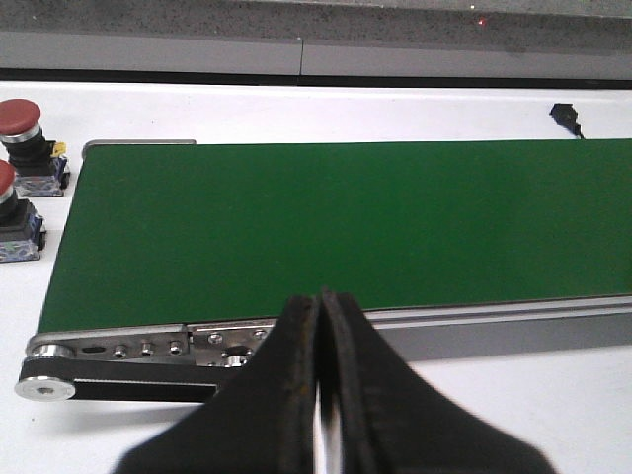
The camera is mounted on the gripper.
Q1. The point at (x=598, y=200) vs the point at (x=541, y=54): is the first one nearer the camera? Yes or no?
A1. yes

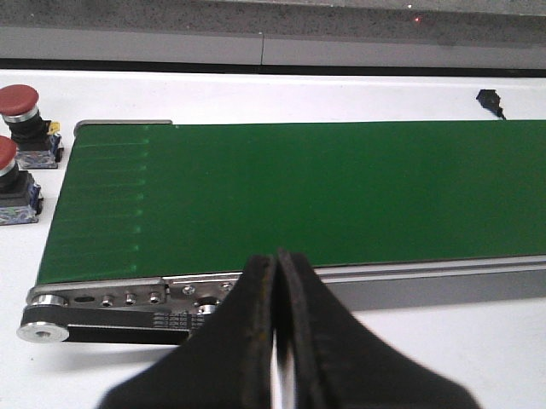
Q2. The point at (x=165, y=234) vs the point at (x=252, y=340): is the first one nearer the camera? Yes or no?
A2. no

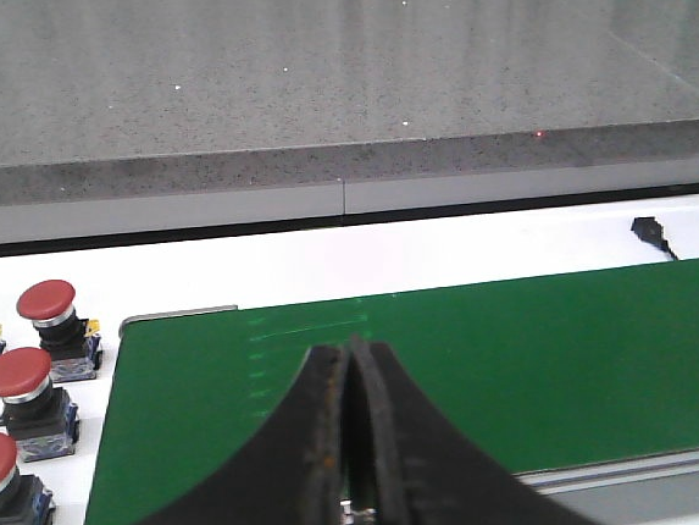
Q3. The point at (x=206, y=481) vs the point at (x=664, y=415): is the first one nearer the camera? Yes or no?
A3. yes

